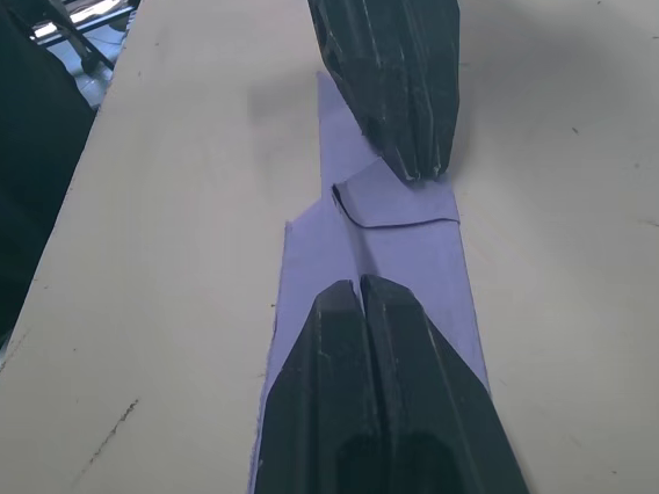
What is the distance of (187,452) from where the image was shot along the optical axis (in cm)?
9.2

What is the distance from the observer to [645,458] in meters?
0.079

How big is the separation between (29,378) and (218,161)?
81 millimetres

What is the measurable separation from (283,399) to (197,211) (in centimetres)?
8.4

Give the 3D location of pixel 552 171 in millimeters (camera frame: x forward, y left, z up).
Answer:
(117, -58, 20)

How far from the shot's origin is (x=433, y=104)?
4.30 inches

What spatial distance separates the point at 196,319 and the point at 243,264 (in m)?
0.018

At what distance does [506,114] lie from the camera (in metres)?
0.131

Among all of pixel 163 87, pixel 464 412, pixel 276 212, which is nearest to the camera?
pixel 464 412

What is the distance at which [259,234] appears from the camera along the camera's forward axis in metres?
0.124

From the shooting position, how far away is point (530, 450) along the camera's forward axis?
0.083 metres

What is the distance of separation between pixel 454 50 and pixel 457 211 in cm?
3.9

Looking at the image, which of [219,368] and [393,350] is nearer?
[393,350]

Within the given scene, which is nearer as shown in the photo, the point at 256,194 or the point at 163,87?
the point at 256,194

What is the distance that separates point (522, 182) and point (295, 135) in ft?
0.230

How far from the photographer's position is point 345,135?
0.139 metres

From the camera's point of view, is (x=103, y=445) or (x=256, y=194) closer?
(x=103, y=445)

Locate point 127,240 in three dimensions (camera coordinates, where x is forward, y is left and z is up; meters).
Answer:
(0.135, 0.061, 0.002)

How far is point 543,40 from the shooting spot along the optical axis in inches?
5.82

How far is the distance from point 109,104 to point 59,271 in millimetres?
86

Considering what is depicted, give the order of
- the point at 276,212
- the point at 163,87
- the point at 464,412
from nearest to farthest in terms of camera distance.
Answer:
the point at 464,412 → the point at 276,212 → the point at 163,87

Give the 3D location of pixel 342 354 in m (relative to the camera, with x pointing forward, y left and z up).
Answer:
(0.069, -0.002, -0.016)

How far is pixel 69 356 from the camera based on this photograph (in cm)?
11.3
